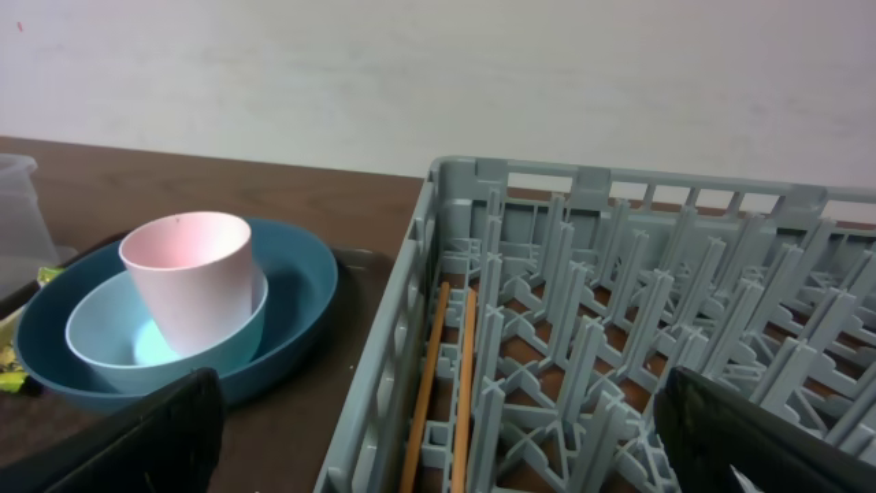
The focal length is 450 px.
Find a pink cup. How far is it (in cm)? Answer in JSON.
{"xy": [186, 252], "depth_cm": 30.9}
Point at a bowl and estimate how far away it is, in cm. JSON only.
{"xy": [117, 341], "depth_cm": 29.1}
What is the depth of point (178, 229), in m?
0.31
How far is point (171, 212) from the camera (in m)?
0.51
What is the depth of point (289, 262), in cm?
40.0
